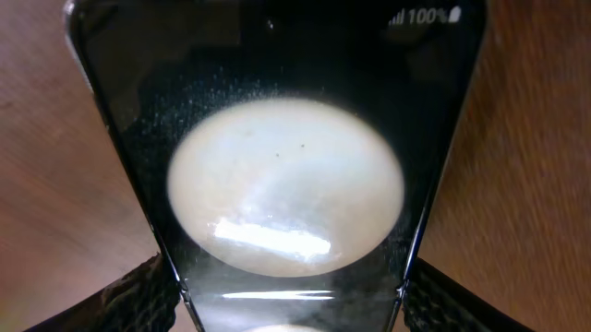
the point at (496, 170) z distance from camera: 8.5 centimeters.
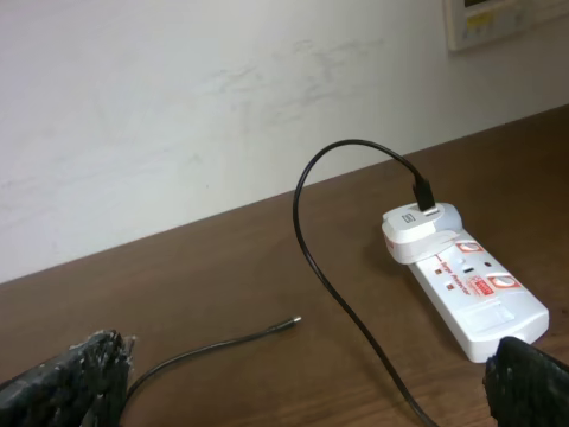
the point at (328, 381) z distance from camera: 29.6 centimeters.
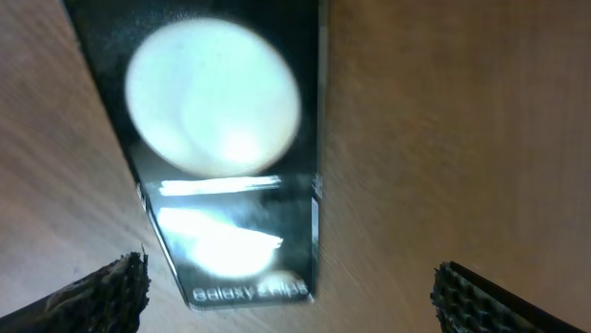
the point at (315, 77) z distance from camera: 10.3 centimeters.
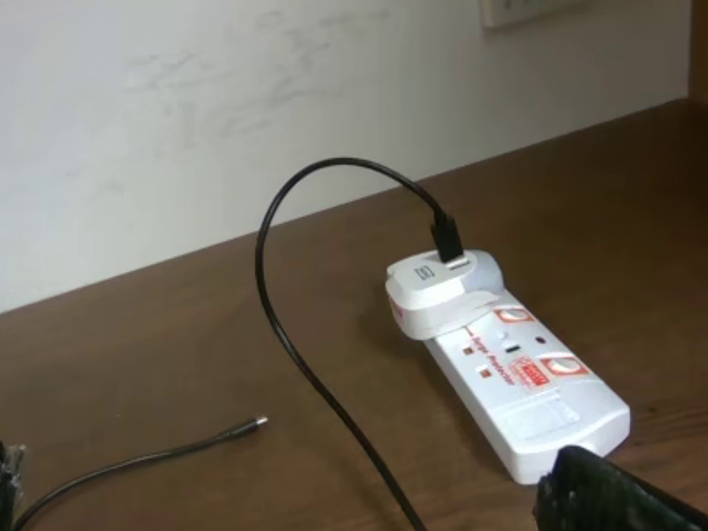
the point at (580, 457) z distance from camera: 9.2 centimeters.
